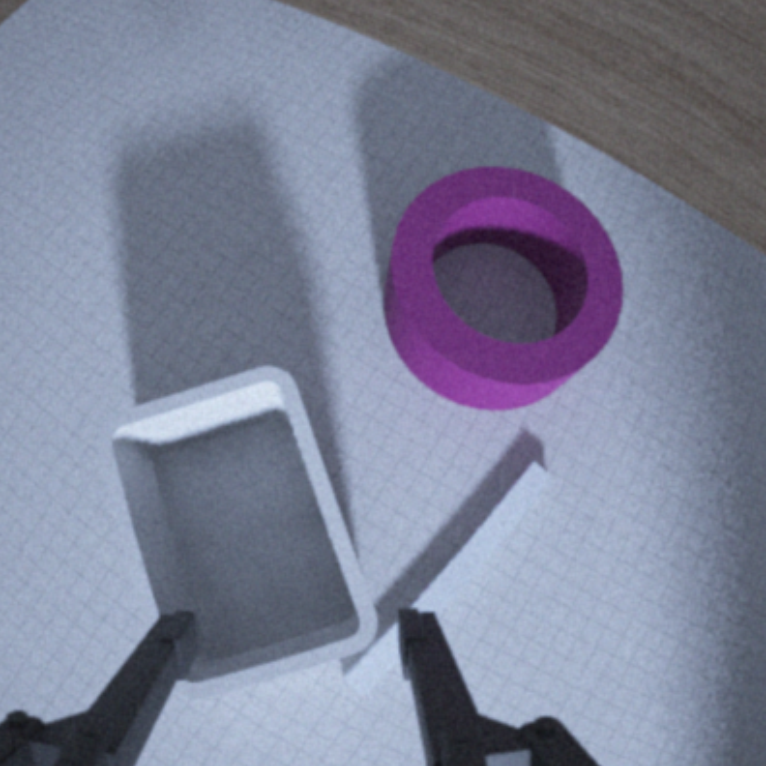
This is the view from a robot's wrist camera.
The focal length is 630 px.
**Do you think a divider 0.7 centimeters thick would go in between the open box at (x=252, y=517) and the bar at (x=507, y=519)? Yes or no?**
yes

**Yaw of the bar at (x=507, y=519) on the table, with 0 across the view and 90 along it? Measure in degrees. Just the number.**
49

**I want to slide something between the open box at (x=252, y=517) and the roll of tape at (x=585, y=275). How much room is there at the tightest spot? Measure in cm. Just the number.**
5.8

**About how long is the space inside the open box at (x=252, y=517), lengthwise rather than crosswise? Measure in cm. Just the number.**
10.2

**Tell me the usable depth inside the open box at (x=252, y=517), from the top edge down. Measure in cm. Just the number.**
6.2

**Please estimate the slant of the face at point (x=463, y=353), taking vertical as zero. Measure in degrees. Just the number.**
89

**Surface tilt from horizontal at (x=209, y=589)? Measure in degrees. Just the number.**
0

